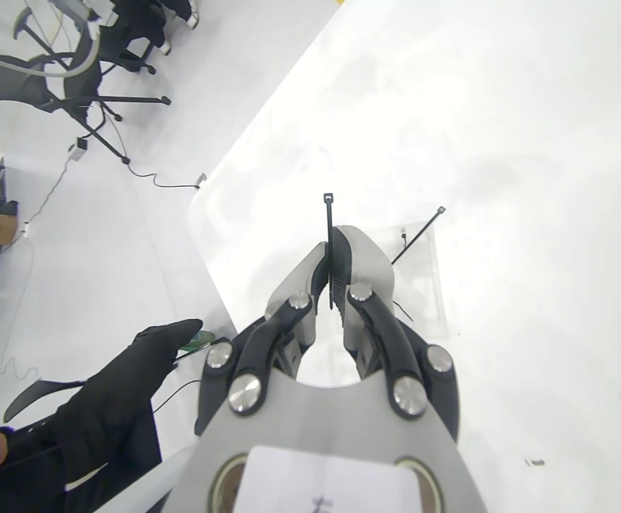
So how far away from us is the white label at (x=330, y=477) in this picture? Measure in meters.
~0.04 m
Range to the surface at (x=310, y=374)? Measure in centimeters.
~24 cm
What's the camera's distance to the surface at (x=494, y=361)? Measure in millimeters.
~179 mm
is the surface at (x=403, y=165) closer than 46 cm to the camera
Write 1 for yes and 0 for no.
1
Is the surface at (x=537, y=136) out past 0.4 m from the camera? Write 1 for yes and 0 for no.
0
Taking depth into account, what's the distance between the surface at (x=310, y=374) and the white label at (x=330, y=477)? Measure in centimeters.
~23 cm
